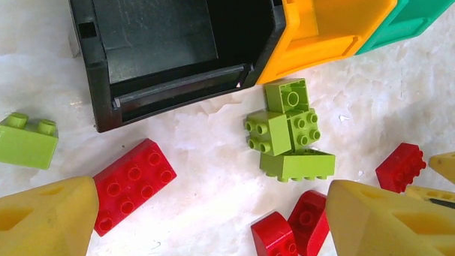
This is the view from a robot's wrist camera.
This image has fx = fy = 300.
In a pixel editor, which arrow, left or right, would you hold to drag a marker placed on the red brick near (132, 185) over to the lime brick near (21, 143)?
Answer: left
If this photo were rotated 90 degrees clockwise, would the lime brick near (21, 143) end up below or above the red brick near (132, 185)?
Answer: above
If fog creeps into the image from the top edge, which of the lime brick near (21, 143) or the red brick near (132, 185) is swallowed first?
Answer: the lime brick
